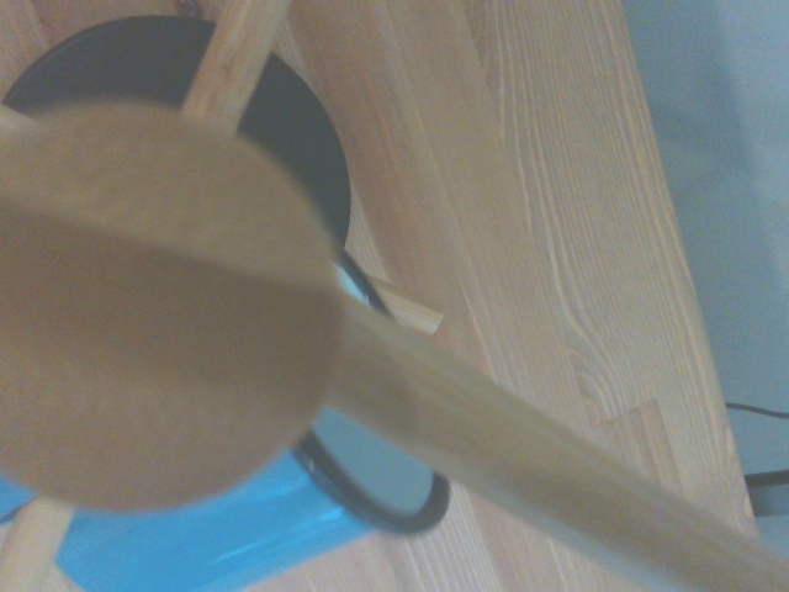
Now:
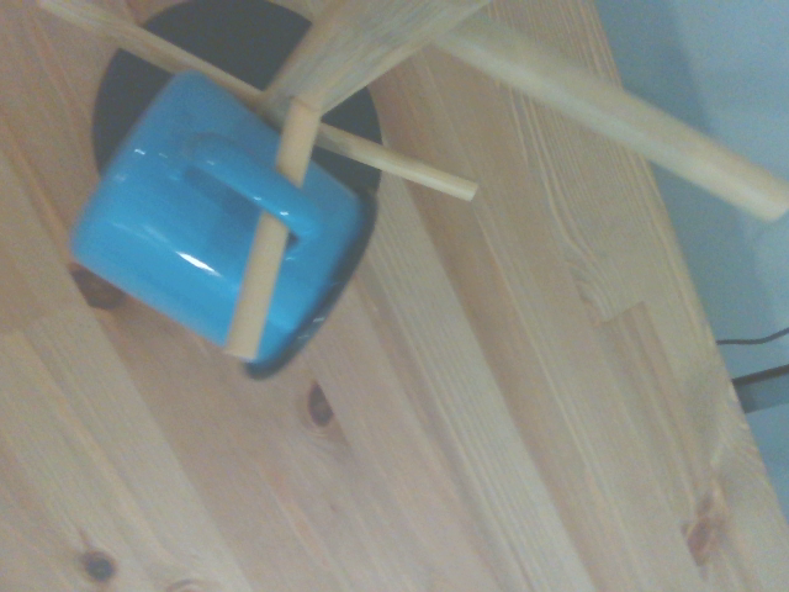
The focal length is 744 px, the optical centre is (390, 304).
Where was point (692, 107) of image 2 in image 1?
[733, 139]
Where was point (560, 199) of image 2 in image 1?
[567, 273]
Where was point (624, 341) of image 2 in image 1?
[628, 443]
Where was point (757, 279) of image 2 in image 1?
[785, 336]
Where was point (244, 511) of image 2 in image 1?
out of view
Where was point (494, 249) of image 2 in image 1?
[482, 330]
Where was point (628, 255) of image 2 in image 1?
[642, 344]
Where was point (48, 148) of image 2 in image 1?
out of view
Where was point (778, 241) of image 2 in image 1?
out of view
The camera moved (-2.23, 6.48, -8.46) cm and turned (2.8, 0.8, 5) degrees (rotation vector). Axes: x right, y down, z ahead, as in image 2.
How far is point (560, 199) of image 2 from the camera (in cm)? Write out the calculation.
Match in image 1: (567, 273)
Lens distortion: small
Corrected for the turn = (567, 273) rotated by (-2.8, -0.8, -5) degrees = (554, 295)
Shift in y = 295 - 199 = 96 px
Pixels from centre = 295 - 304 = -9 px
Depth = (focal length * move down - pixels from centre * move ahead) / shift = (744 * 6.48 - (-9) * (-8.46)) / 96 = (4821.12 - 76.14) / 96 = 4744.98 / 96 = 49.4 cm
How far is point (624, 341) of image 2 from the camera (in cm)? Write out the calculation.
Match in image 1: (628, 443)
Lens distortion: small
Corrected for the turn = (628, 443) rotated by (-2.8, -0.8, -5) degrees = (632, 459)
Shift in y = 459 - 341 = 118 px
Pixels from centre = 459 - 304 = 155 px
Depth = (focal length * move down - pixels from centre * move ahead) / shift = (744 * 6.48 - 155 * (-8.46)) / 118 = (4821.12 - (-1311.3)) / 118 = 6132.42 / 118 = 52.0 cm
